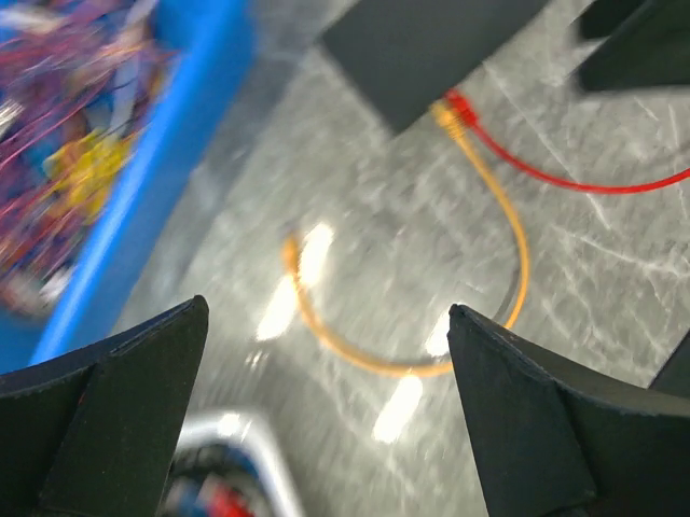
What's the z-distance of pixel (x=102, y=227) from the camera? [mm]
around 256 millimetres

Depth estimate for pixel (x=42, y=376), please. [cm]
around 8.0 centimetres

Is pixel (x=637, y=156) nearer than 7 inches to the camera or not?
no

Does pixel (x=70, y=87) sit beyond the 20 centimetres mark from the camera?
yes

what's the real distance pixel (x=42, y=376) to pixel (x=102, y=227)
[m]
around 0.201 metres

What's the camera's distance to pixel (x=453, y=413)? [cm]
around 38.0 centimetres

